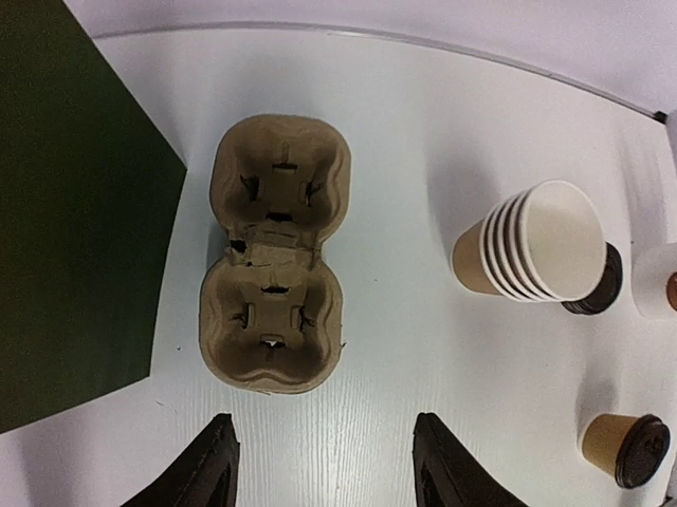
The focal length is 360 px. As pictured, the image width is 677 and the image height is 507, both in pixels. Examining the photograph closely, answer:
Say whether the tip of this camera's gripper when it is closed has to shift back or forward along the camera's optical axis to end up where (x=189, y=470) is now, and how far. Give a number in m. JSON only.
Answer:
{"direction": "back", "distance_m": 0.031}

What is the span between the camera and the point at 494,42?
1.329 ft

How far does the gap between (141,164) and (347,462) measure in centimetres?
32.4

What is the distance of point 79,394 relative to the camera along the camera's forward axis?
0.616 ft

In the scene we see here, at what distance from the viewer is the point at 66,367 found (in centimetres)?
17.2

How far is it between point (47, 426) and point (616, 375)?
0.703 m

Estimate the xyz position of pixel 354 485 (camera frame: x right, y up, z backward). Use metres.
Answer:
(0.026, -0.240, -0.308)

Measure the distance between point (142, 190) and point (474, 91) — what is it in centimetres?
38.5

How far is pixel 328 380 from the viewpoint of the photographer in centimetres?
32.3

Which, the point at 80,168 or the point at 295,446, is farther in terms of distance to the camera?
the point at 295,446

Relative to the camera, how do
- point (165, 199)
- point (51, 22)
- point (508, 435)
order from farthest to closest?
1. point (508, 435)
2. point (165, 199)
3. point (51, 22)

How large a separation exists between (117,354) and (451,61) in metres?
0.479

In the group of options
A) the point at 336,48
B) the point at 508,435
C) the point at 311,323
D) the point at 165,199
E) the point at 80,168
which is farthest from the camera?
the point at 336,48

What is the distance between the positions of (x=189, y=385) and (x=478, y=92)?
0.463 m

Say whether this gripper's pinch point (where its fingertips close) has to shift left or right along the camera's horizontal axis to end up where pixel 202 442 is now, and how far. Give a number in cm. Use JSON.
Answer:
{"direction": "left", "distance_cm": 3.0}

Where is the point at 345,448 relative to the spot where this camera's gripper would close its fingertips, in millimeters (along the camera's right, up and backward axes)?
(16, -143, -221)

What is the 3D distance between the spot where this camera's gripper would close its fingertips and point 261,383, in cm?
16.9

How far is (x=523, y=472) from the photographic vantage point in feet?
1.059

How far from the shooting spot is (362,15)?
38.6 cm

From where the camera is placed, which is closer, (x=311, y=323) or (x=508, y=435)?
(x=311, y=323)

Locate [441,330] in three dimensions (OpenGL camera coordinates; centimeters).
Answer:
(11.3, -8.3, -34.2)

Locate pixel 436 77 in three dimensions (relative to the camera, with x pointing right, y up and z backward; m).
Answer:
(0.130, 0.206, -0.390)

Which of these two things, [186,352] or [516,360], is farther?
[516,360]

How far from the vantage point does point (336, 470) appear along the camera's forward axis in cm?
30.9

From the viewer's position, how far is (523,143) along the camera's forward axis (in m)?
0.388

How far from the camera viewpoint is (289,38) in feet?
1.247

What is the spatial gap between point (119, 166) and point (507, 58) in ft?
1.621
